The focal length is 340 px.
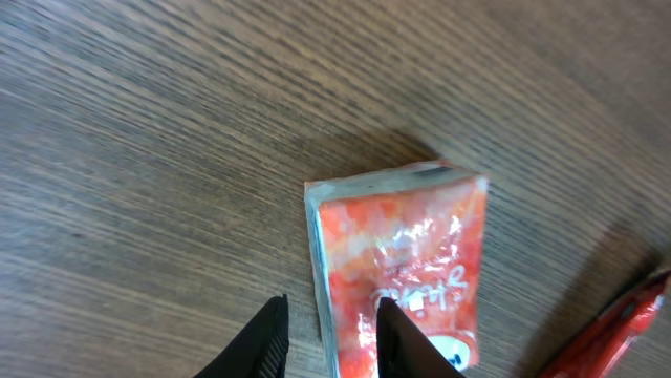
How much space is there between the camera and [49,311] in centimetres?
11.2

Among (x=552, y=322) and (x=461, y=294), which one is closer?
(x=461, y=294)

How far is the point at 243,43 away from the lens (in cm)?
9.9

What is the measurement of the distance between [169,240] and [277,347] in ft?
0.179

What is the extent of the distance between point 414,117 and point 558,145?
0.061 m

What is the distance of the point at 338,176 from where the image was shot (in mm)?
117

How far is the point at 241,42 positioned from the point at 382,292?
82mm

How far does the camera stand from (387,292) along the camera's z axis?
96 millimetres

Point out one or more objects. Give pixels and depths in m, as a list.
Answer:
- orange-red translucent plastic sachet [409,264]: 0.095 m

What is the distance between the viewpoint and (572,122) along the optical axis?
5.04 inches

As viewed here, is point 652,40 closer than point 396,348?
No

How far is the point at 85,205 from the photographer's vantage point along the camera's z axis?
0.341 feet

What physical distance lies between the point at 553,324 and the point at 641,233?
0.057 meters

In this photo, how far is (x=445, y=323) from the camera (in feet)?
0.345

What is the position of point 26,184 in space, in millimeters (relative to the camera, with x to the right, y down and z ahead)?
(-90, -1, 99)

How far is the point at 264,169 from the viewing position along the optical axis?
0.111m

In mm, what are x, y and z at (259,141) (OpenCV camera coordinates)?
(-23, -15, 108)

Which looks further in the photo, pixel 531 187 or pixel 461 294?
pixel 531 187
